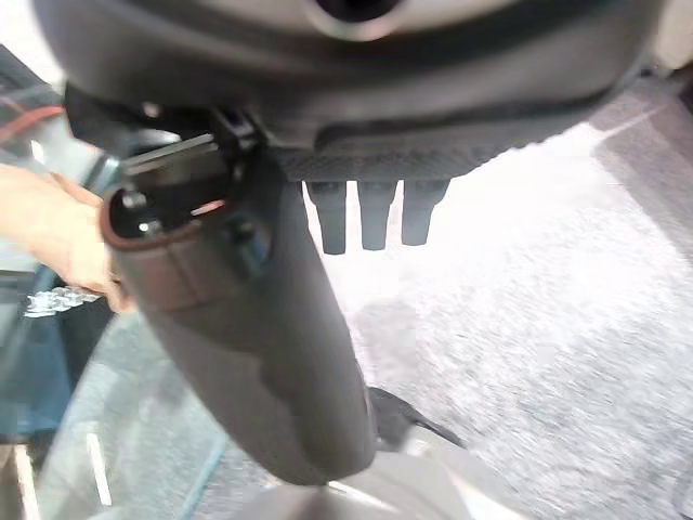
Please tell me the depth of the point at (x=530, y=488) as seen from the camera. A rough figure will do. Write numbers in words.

Twenty inches.

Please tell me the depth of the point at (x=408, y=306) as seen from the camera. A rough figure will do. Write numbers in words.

Twenty-four inches.

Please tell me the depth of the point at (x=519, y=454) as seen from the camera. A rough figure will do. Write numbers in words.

Twenty-one inches.

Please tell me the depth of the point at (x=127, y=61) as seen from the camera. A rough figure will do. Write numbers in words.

Two inches.

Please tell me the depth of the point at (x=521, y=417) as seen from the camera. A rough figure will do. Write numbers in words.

Twenty-one inches.

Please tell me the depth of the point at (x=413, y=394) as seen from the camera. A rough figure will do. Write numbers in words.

Twenty-three inches.

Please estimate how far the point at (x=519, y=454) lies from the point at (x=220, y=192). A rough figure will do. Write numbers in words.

Twenty-five inches.

